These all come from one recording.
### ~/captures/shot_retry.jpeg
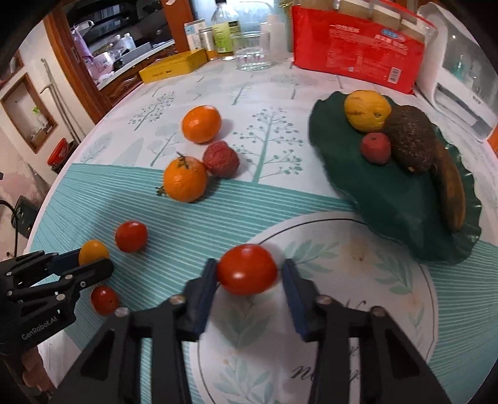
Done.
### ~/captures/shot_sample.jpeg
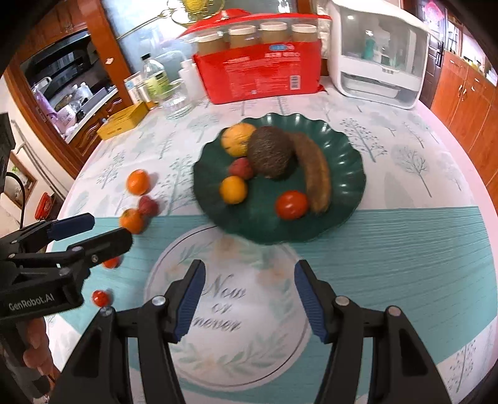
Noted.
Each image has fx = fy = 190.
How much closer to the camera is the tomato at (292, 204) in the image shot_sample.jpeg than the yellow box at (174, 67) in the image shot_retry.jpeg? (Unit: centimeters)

14.6

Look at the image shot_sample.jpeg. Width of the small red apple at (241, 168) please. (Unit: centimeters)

3.0

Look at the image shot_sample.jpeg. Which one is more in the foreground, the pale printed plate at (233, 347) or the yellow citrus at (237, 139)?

pale printed plate

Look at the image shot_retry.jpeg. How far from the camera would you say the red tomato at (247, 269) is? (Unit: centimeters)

10.7

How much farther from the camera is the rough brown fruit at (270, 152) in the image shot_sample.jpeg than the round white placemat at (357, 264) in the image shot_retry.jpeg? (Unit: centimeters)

9.8

